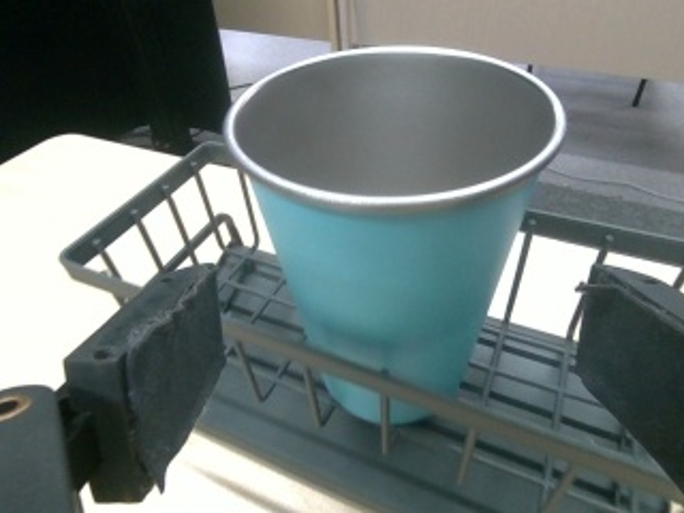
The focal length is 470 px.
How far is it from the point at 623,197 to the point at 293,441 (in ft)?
4.82

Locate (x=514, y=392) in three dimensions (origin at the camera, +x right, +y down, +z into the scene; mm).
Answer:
(75, 59, 199)

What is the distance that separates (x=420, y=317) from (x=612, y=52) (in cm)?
140.3

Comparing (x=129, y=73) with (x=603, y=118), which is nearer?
(x=129, y=73)

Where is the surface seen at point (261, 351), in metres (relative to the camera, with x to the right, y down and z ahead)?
(-0.040, 0.048, 0.238)

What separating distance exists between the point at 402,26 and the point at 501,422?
1517 millimetres

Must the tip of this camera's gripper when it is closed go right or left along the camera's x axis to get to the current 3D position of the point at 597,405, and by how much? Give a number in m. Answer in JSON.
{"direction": "right", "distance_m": 0.094}

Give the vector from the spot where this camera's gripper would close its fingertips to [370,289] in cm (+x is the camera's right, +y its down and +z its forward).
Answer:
(-0.5, 0.2, 0.5)

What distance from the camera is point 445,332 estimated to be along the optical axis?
0.13 metres

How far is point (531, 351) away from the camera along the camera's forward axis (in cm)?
20.9

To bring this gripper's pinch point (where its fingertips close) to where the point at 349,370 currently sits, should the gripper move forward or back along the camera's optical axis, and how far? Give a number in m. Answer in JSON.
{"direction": "forward", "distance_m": 0.025}

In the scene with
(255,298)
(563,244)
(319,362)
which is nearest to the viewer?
(319,362)

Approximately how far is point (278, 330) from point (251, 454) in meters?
0.06

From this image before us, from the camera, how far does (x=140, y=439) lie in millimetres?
67

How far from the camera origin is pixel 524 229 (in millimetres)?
184

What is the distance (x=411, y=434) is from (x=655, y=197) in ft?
4.88

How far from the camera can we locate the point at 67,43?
1.17m

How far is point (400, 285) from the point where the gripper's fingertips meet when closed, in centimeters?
0.3

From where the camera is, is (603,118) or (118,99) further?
(603,118)

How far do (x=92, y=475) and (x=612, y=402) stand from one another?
89mm

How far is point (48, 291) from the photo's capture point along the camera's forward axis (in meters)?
0.31

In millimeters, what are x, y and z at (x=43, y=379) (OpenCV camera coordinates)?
(-166, 69, 263)

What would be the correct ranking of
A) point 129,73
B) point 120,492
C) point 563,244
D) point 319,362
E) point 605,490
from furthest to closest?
point 129,73 → point 563,244 → point 605,490 → point 319,362 → point 120,492

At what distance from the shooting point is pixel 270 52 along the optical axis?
2.31m

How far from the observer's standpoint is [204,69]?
55.76 inches

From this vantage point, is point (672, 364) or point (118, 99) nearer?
point (672, 364)

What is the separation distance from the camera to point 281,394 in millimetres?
223
